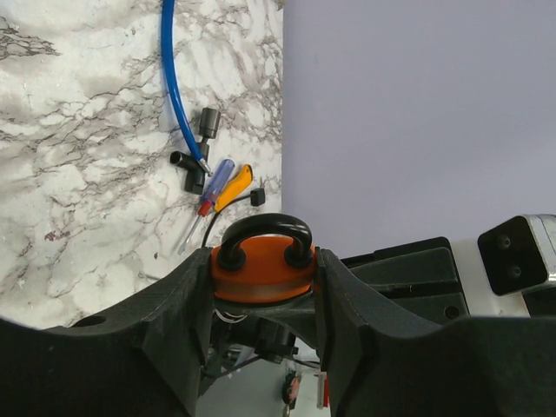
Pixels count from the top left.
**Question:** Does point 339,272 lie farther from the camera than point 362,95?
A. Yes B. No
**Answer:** B. No

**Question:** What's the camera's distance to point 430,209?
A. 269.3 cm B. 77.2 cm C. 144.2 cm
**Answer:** B. 77.2 cm

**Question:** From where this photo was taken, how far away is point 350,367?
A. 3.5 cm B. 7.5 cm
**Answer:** B. 7.5 cm

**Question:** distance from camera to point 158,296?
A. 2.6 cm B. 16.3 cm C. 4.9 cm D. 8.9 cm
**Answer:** D. 8.9 cm

